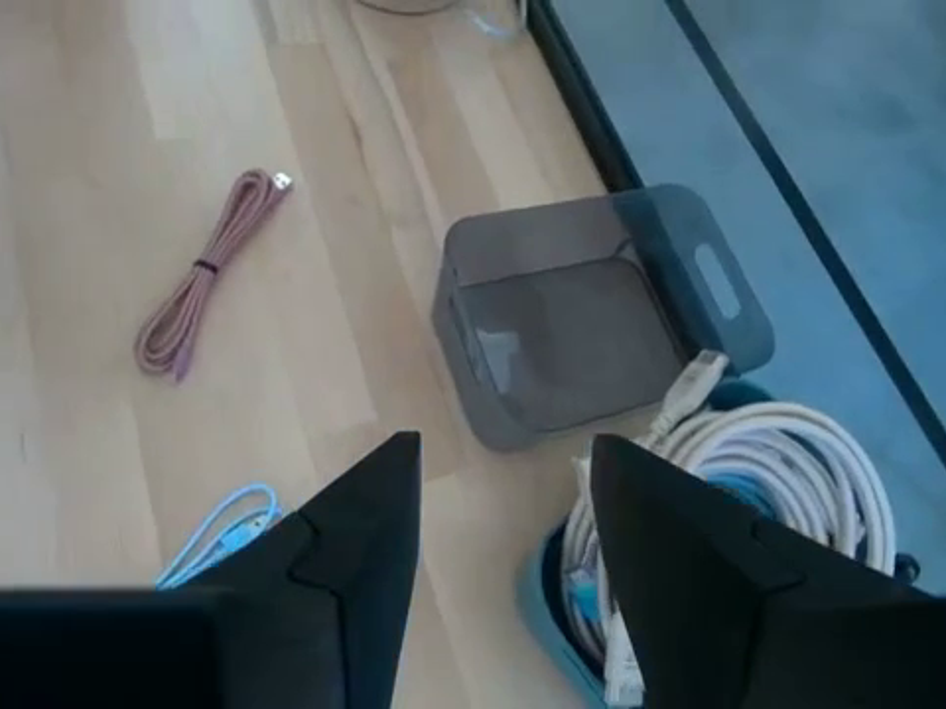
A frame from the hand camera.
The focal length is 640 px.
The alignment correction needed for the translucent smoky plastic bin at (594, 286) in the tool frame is 96 millimeters right and 70 millimeters down.
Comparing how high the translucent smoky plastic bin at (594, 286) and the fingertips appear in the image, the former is higher.
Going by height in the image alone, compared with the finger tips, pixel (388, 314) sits higher.
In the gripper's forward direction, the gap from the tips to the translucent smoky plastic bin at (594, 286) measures 379 millimeters.
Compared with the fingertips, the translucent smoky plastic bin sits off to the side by 96 millimeters right.
